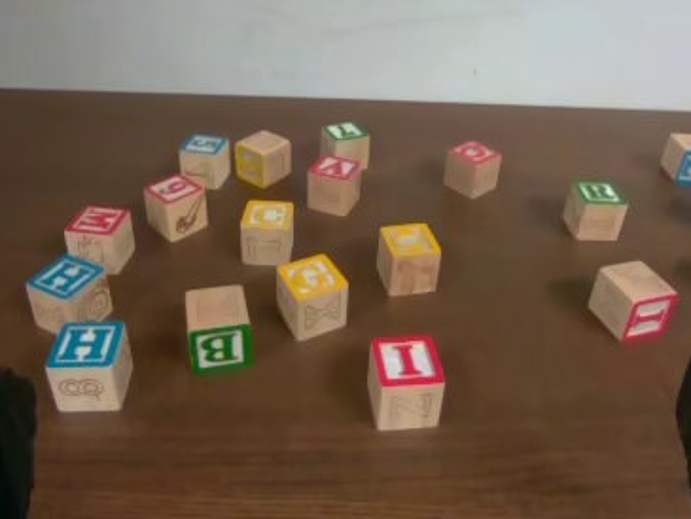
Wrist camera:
Camera view: the wooden block at <409, 252> left or right of the gripper? right
tcp to the wooden block at <409, 252> along the approach axis, how far
Report lengths in cm. Digits only. 23.3
Exercise: find the lateral displacement from the fingertips to the wood block at <633, 300>. Report lengths in cm. Digits only. Use signs: + is right. +16.0
